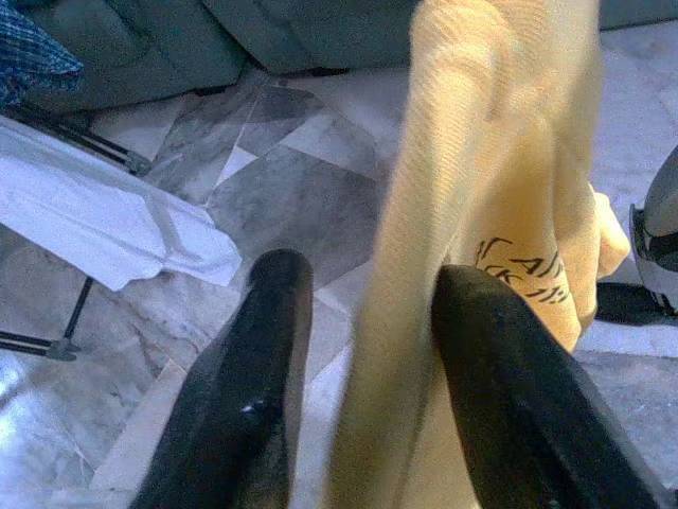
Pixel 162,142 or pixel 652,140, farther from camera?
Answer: pixel 162,142
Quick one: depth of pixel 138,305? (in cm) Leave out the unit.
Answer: 109.7
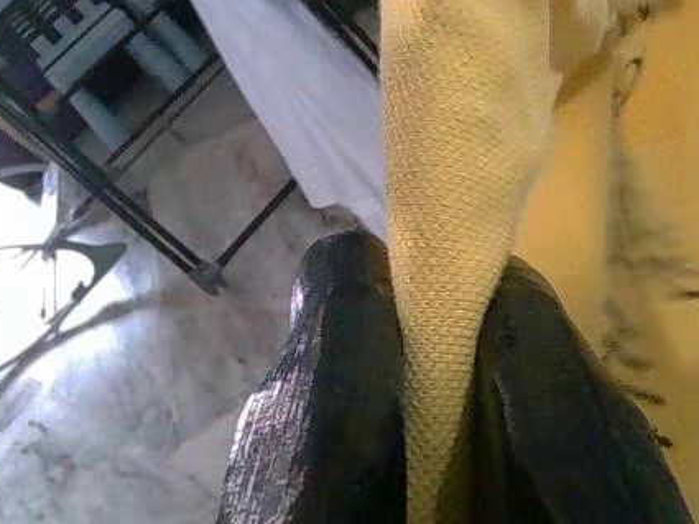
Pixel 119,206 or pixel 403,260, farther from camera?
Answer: pixel 119,206
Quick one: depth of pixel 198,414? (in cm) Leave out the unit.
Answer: 115.4
